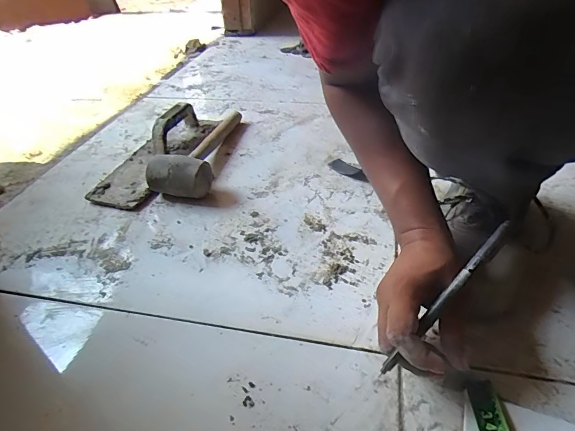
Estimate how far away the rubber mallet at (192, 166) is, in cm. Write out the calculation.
Edge pixels: (145, 175), (240, 121)
Physical size across the view ≈ 19.1 cm
Size in pixels = √((240 − 145)² + (175 − 121)²) = 109 px
Focal length ≈ 370 px
Depth = focal length × physical size ÷ size in pixels = 370 × 19.1 ÷ 109 = 64.8 cm
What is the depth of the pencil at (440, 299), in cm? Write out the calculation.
Edge pixels: (509, 225), (381, 372)
Physical size across the view ≈ 16.1 cm
Size in pixels = √((509 − 381)² + (372 − 225)²) = 195 px
Depth = focal length × physical size ÷ size in pixels = 370 × 16.1 ÷ 195 = 30.5 cm
